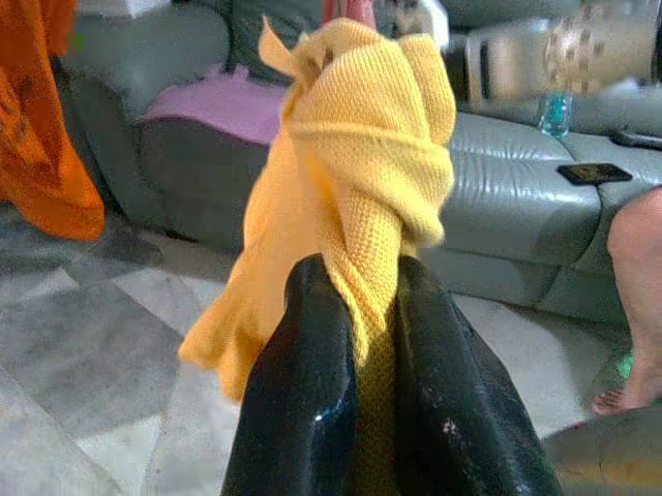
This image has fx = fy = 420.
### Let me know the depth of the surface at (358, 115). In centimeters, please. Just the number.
8.0

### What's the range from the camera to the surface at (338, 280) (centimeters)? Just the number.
7.1

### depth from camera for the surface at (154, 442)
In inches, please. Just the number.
32.6

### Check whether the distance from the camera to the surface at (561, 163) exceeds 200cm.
no

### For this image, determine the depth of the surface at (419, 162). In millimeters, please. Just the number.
81

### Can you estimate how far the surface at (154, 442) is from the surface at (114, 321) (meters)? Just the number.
0.325

